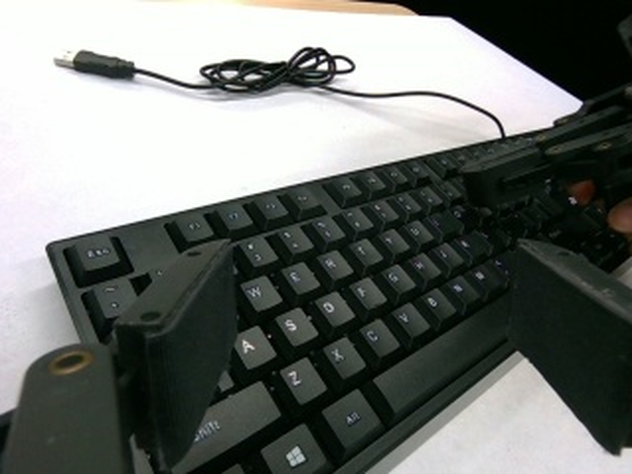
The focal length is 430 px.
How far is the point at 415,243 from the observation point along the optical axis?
0.210 meters

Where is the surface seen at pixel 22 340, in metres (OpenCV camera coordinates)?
(-0.101, 0.036, 0.152)

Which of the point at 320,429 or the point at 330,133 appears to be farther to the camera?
the point at 330,133

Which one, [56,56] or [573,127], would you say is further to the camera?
[56,56]

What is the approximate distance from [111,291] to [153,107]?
15.6cm

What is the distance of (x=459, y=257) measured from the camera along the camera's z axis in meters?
0.210

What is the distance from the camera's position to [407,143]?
324mm

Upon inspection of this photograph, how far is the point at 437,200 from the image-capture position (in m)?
0.238

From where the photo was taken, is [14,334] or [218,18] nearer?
[14,334]

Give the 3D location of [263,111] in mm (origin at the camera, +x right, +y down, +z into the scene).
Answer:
(-36, -87, 299)

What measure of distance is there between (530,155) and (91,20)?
12.69 inches

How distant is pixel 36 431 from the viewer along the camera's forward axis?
5.1cm

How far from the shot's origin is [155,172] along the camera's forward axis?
22.8 centimetres

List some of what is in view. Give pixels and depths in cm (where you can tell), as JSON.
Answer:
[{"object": "coiled cable", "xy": [267, 70]}, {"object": "letter keys", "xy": [336, 267], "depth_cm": 18.5}]

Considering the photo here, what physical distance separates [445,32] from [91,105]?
496 millimetres

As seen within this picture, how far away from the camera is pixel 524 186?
8.60 inches

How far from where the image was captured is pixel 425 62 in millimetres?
469

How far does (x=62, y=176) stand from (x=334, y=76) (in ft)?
0.736
